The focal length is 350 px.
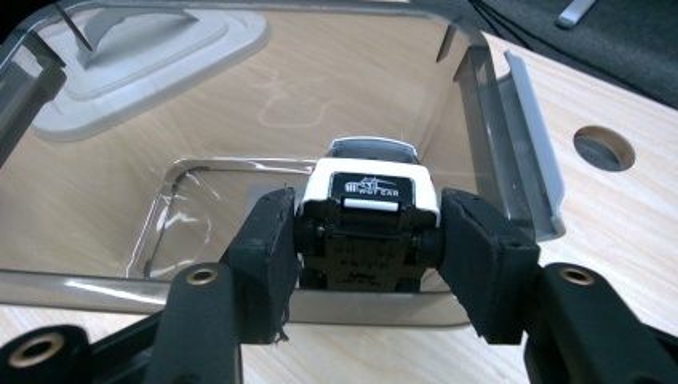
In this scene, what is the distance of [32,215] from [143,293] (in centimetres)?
23.3

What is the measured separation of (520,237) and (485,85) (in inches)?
4.15

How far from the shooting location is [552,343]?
6.3 cm

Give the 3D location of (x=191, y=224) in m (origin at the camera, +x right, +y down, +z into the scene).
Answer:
(-0.111, 0.025, 0.261)

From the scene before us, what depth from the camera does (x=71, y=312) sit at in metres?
0.23

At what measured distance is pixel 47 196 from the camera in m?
0.28

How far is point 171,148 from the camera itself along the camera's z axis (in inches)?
11.78

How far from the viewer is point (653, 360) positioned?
47 millimetres

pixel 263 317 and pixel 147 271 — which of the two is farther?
pixel 147 271

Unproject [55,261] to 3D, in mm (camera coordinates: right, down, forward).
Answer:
(-204, 50, 249)

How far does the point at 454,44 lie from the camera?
176mm

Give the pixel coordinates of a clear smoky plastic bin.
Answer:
(242, 130)

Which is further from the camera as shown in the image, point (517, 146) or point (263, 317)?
point (517, 146)

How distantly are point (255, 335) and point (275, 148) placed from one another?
0.781 ft

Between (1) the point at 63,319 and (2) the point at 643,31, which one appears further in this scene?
(2) the point at 643,31

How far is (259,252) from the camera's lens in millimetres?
70

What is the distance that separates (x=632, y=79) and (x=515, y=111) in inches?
60.80

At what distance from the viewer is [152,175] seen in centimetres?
28.5
